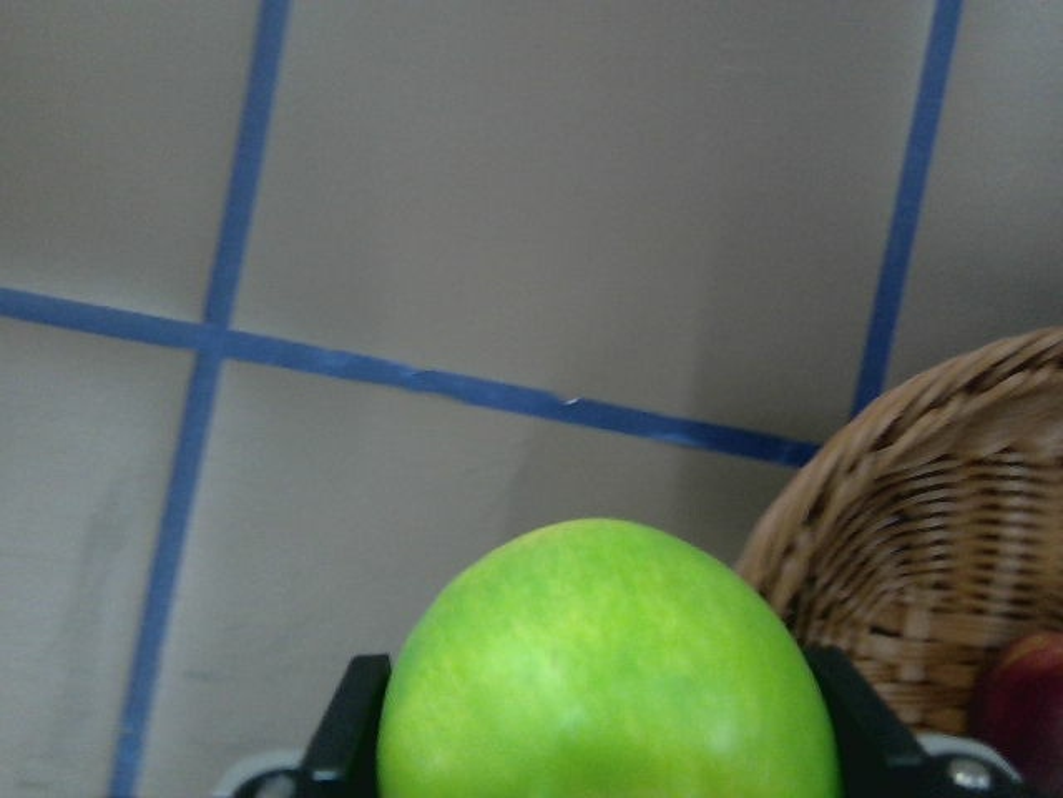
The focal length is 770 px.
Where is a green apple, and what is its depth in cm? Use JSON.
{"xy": [600, 660], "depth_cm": 12.6}
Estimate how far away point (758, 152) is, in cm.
27.7
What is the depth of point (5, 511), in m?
0.272
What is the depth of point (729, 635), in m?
0.131
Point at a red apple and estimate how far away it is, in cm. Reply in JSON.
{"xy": [1017, 702], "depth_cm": 26.8}
